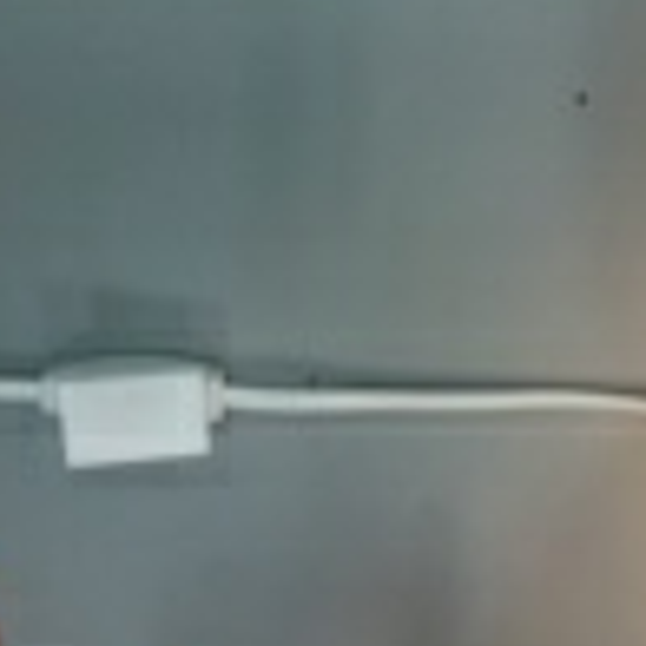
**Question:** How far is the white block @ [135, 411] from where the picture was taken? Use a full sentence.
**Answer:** The z-distance from the camera to the white block @ [135, 411] is 31.0 cm.

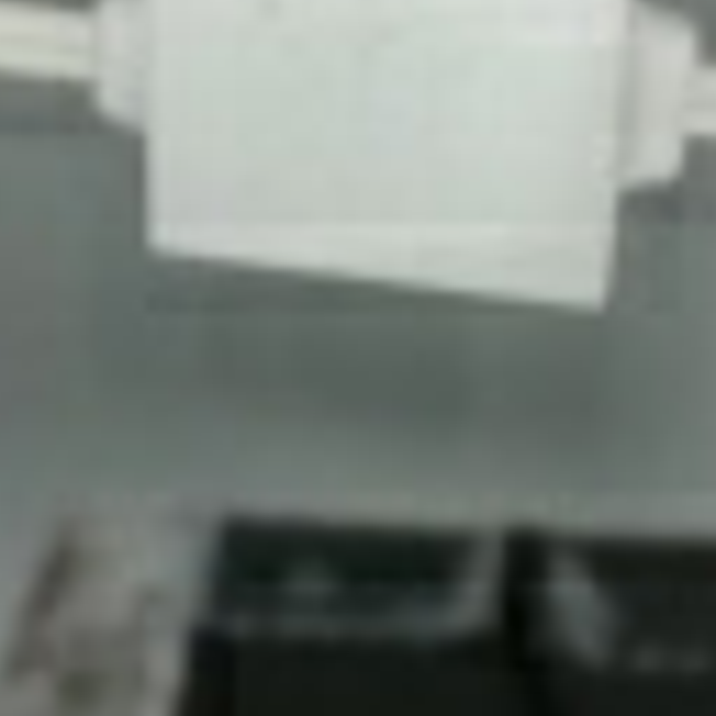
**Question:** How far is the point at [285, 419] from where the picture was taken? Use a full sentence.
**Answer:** The z-distance from the camera to the point at [285, 419] is 19.2 cm.

